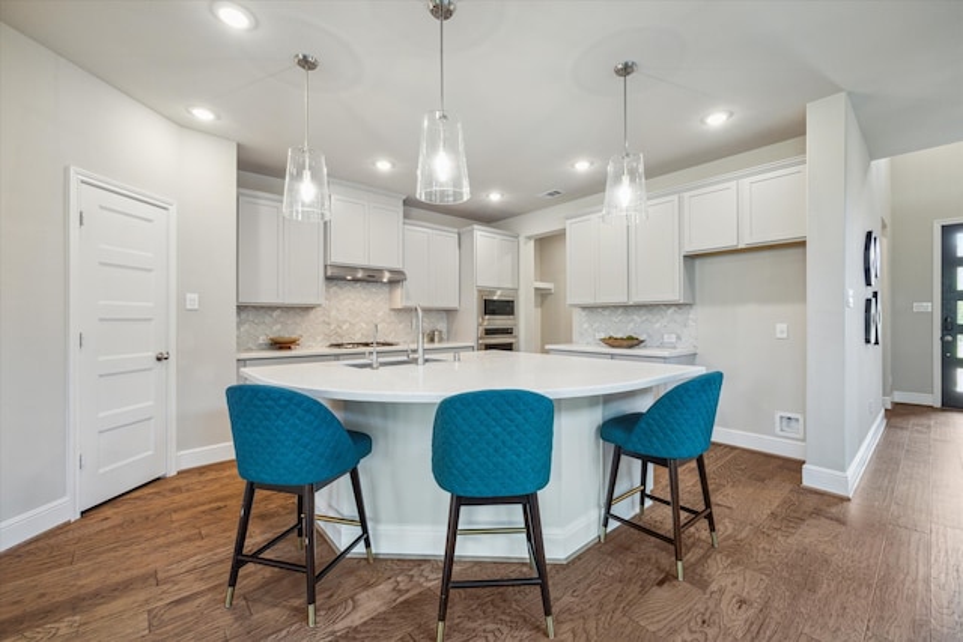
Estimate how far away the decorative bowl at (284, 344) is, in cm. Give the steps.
Opposite edges: (268, 343), (299, 343)
Physical size ≈ 29.1 cm
Size in the image = 299 - 268 = 31 px
Focal length ≈ 430 px
Distance from the camera = focal length · physical size / size in the image = 430 · 29.1 / 31 = 403.6 cm
